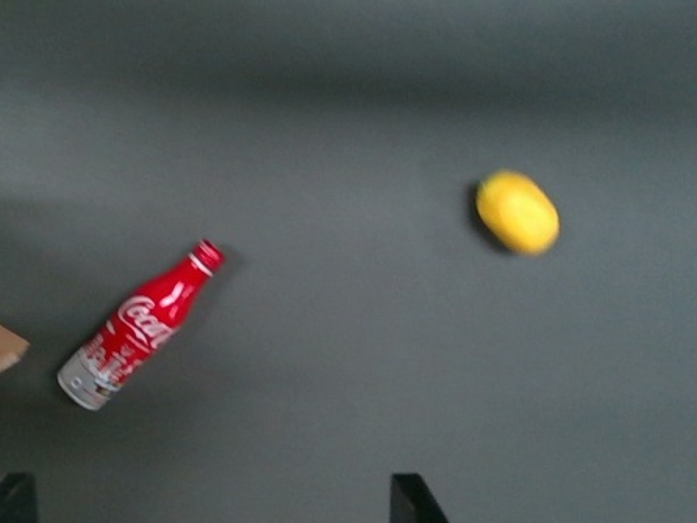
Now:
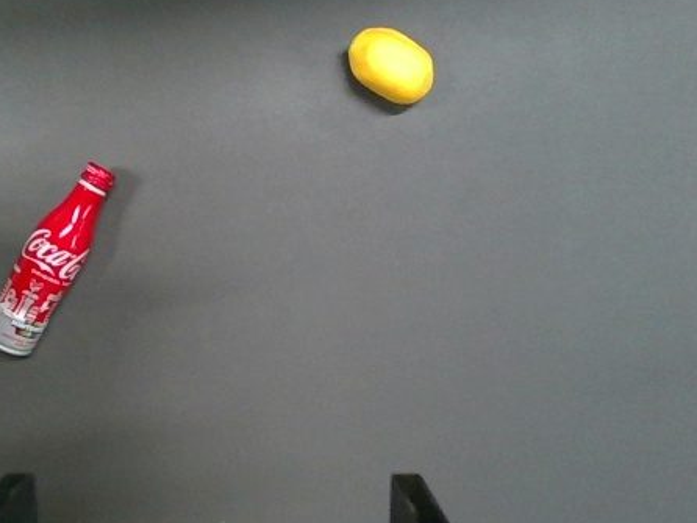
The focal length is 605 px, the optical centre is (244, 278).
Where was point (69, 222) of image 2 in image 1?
[170, 294]
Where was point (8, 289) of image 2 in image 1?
[98, 346]
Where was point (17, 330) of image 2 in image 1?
[99, 388]
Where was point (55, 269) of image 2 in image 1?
[149, 338]
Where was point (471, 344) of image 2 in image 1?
[519, 483]
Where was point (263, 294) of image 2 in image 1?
[336, 395]
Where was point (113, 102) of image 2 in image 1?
[237, 180]
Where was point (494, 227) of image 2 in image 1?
[570, 380]
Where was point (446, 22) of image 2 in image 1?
[577, 178]
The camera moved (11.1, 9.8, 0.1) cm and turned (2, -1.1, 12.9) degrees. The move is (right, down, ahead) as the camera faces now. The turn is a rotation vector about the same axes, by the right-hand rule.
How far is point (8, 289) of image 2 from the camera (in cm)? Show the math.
Same point in image 1: (98, 346)
Lens distortion: small
Without the rotation = (98, 346) rotated by (-2, 1.1, -12.9) degrees = (131, 397)
Parallax in x = 131 − 8 = 123 px
Pixels from centre = 131 − 244 = -113 px
Depth = (focal length × move right − pixels from centre × move ahead) / parallax = (605 × 11.1 − (-113) × 0.1) / 123 = (6715.5 − (-11.3)) / 123 = 6726.8 / 123 = 54.7 cm
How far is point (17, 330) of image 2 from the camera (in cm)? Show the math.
Same point in image 1: (99, 388)
Lens distortion: small
Without the rotation = (99, 388) rotated by (-2, 1.1, -12.9) degrees = (141, 438)
Parallax in x = 141 − 17 = 124 px
Pixels from centre = 141 − 244 = -103 px
Depth = (focal length × move right − pixels from centre × move ahead) / parallax = (605 × 11.1 − (-103) × 0.1) / 124 = (6715.5 − (-10.3)) / 124 = 6725.8 / 124 = 54.2 cm
